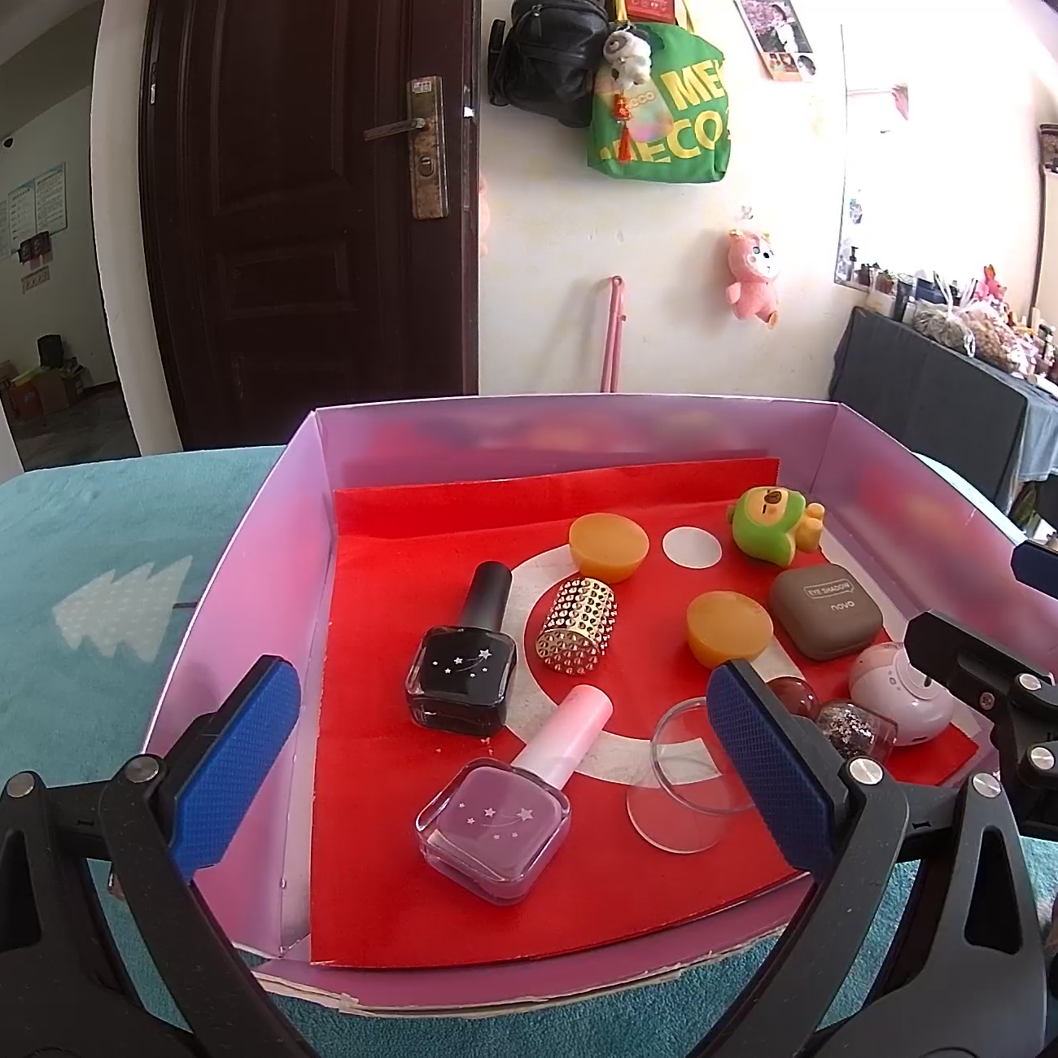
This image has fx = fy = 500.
**Question:** If the brown compact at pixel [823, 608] had been mistakenly moved to exactly where the studded gold cylinder at pixel [579, 626] is, which way would it need to go back in the image, left or right?
**Answer:** right

**Question:** Say someone nudges the brown compact straight away from the middle of the picture. Would it slide right or left?
**Answer:** right

**Question:** Sorting the image centre and the pink box at pixel [918, 538] by x descending, which comes first, the centre or the object?
**Answer:** the object

**Question:** If the picture loses rows of pixels from its bottom, does the pink nail polish bottle at pixel [497, 824] outlast the brown compact?
**Answer:** no

